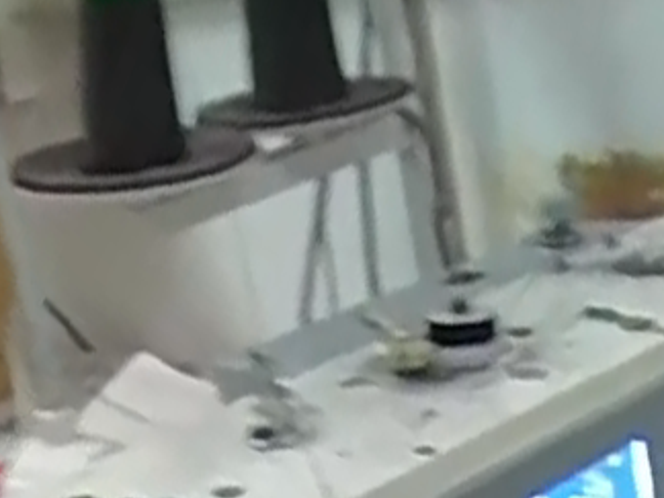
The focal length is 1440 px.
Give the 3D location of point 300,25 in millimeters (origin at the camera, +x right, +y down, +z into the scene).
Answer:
(-18, -127, 814)

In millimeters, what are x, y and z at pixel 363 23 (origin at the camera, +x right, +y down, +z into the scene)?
(24, -173, 1105)

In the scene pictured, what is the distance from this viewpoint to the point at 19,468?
1.379 ft

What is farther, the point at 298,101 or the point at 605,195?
the point at 605,195

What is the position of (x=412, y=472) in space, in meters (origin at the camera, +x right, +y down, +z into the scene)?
(0.020, 0.055, 0.353)

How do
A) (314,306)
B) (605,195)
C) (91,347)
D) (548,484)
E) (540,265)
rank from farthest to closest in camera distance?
(91,347) > (605,195) > (314,306) > (540,265) > (548,484)

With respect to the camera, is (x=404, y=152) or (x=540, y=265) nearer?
(x=540, y=265)

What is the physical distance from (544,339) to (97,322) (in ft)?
3.605

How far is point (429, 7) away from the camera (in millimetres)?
1225

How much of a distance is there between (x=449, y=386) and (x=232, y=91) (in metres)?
0.467

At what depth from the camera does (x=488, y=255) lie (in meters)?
1.235

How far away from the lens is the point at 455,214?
120.7 centimetres

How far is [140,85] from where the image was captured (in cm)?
72.7

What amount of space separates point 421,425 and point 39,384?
882 millimetres

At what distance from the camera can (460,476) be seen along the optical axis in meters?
0.359

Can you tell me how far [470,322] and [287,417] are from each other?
3.33 inches

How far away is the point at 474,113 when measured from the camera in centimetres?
119.9

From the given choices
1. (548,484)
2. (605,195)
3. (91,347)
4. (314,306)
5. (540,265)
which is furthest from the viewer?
(91,347)

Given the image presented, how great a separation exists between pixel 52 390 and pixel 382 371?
85.5 centimetres

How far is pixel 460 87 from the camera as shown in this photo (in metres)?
1.183

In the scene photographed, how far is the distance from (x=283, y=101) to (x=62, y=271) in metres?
0.708

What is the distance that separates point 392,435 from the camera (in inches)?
14.86

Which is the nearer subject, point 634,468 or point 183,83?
point 634,468
